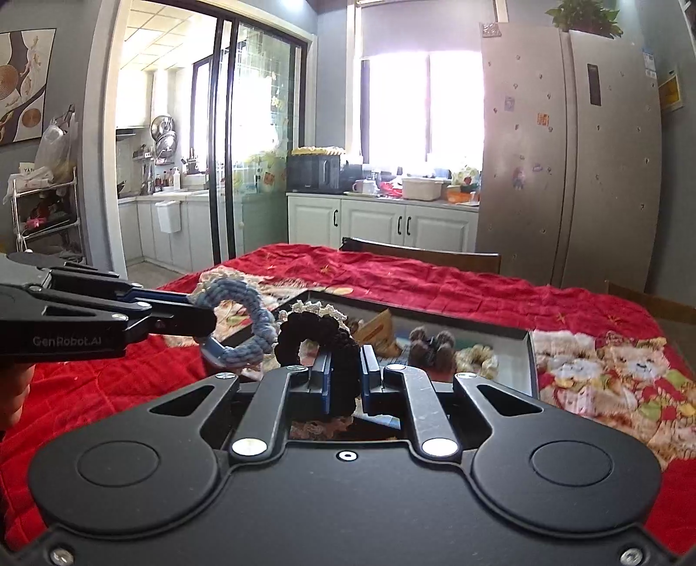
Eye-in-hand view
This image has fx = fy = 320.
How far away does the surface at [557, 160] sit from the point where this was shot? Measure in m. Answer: 1.141 meters
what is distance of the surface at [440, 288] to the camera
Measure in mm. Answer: 583 millimeters
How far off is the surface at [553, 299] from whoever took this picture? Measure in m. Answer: 0.533 meters
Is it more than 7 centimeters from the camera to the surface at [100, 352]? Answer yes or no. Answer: Yes
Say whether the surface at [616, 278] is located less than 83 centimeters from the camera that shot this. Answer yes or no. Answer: No
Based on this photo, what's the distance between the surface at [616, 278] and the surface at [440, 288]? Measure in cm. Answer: 119.1 centimeters
